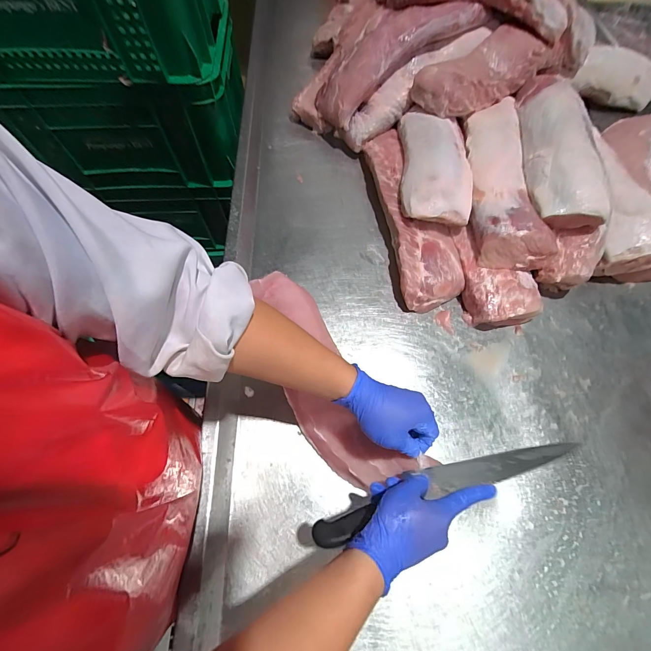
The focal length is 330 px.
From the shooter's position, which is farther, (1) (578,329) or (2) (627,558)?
(1) (578,329)

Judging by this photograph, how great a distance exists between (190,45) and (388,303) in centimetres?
60.1

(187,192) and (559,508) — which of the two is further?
(187,192)

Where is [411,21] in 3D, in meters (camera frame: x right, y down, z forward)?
(0.188, -0.663, 0.727)

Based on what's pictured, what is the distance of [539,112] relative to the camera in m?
0.682

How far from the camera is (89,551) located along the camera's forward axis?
198 mm

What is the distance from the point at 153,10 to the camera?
55.6 cm

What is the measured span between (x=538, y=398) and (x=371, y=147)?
63.1cm

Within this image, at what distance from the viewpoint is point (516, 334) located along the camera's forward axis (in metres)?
0.618

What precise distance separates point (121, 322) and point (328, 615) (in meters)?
0.299

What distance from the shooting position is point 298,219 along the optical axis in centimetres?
74.3

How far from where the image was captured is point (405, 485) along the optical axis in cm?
37.7

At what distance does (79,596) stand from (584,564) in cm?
58.8

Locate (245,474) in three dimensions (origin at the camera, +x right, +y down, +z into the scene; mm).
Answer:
(-122, 227, 507)

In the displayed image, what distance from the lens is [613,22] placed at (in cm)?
144.6

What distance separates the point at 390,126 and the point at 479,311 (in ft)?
1.624

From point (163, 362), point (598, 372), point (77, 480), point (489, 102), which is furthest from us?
point (489, 102)

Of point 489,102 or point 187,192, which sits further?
point 187,192

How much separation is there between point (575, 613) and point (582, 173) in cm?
67.3

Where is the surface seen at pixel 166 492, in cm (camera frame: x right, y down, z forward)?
(-13.5, 14.2, 28.3)

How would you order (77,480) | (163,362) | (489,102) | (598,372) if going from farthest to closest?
(489,102)
(598,372)
(163,362)
(77,480)

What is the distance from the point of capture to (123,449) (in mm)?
252

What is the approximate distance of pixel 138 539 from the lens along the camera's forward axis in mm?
252
